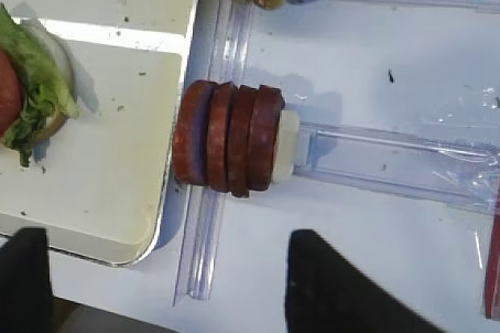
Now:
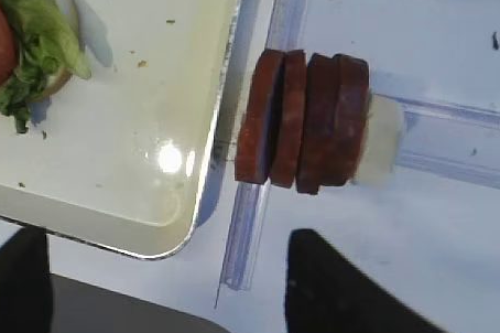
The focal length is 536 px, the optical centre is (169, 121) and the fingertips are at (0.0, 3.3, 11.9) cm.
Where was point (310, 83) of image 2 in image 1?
[233, 102]
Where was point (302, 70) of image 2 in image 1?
[226, 92]
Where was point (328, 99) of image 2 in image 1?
[246, 113]
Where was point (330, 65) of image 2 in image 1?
[252, 92]
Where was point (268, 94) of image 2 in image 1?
[197, 108]
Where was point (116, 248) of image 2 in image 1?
[92, 257]
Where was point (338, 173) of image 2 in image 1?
[259, 173]
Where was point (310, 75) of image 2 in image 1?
[233, 97]
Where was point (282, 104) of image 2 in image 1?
[209, 117]
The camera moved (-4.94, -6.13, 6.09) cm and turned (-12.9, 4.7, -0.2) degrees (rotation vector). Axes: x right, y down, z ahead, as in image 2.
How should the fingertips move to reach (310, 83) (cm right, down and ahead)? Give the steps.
Same point in image 1: (233, 102)
Lens distortion: small
Corrected for the turn = (233, 102) rotated by (12.9, -4.7, 0.2) degrees = (190, -21)
Disparity in x = 190 - 310 = -120 px
Pixels from centre = 190 - 169 = 21 px
Depth = (focal length * move right - pixels from centre * move ahead) / disparity = (536 * (-4.94) - 21 * 6.09) / (-120) = (-2647.84 - 127.89) / (-120) = -2775.73 / (-120) = 23.1 cm
Right of the camera = (x - centre x) * depth / focal length = (310 - 169) * 23.1 / 536 = 6.1 cm
Down from the camera = (y - centre y) * depth / focal length = (83 - 121) * 23.1 / 536 = -1.6 cm
From the fingertips = (right, down, depth) - fingertips = (6.1, -1.6, 23.1) - (0.0, 3.3, 11.9) = (6.1, -4.9, 11.2) cm
Would closing now pinch that exact spot? no
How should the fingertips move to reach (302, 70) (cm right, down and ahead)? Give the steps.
Same point in image 1: (226, 92)
Lens distortion: small
Corrected for the turn = (226, 92) rotated by (12.9, -4.7, 0.2) degrees = (183, -32)
Disparity in x = 183 - 302 = -119 px
Pixels from centre = 183 - 169 = 14 px
Depth = (focal length * move right - pixels from centre * move ahead) / disparity = (536 * (-4.94) - 14 * 6.09) / (-119) = (-2647.84 - 85.26) / (-119) = -2733.1 / (-119) = 23.0 cm
Right of the camera = (x - centre x) * depth / focal length = (302 - 169) * 23.0 / 536 = 5.7 cm
Down from the camera = (y - centre y) * depth / focal length = (70 - 121) * 23.0 / 536 = -2.2 cm
From the fingertips = (right, down, depth) - fingertips = (5.7, -2.2, 23.0) - (0.0, 3.3, 11.9) = (5.7, -5.5, 11.1) cm
Would closing now pinch that exact spot? no
